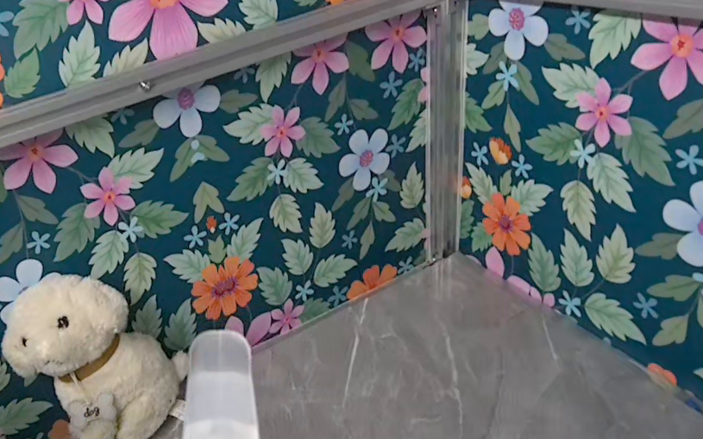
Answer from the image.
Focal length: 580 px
Estimate the camera's range to the point at x=246, y=197. Answer in mm. Reply in plain English.
It's 783 millimetres away.
For this image, determine the depth of the point at x=492, y=247. Answer in mm. Reply in plain English.
I'd estimate 932 millimetres.
So how far away from us is the point at x=363, y=103 in this picture in mm? Reply in plain English.
It's 840 millimetres away.
Which is nearer in depth, the point at x=476, y=147 or the point at x=70, y=405? Reply in plain English.
That's the point at x=70, y=405.
2000 millimetres — is the point at x=175, y=356 closer than that to the camera? Return a boolean.
True
The point at x=98, y=242 — depth in mm? Reply in plain English.
It's roughly 676 millimetres from the lens.
